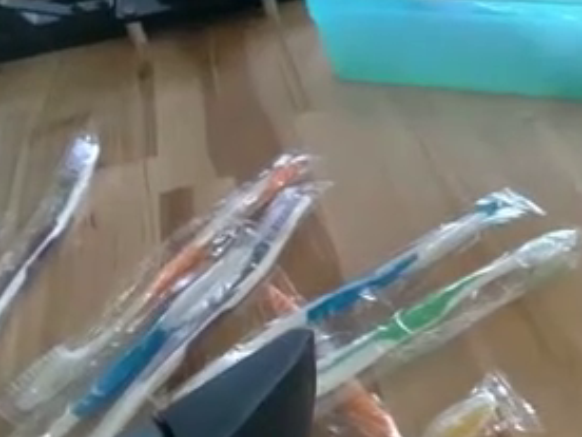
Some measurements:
Camera-to-surface at (x=205, y=1) range in m?
approx. 0.564m
Tell me which of the surface at (x=391, y=55) and the surface at (x=327, y=239) sits nearer to the lens.
the surface at (x=327, y=239)
Is the distance from the camera to the surface at (x=140, y=24) smaller than the distance from the camera to the surface at (x=420, y=123)? Answer yes or no.
no
From where the camera is, is the surface at (x=85, y=98) the more distant one compared to the surface at (x=5, y=298)? Answer yes or no.
yes
Taking depth into account, what's the distance between the surface at (x=140, y=24) and the surface at (x=327, y=239) in m?
approx. 0.294m
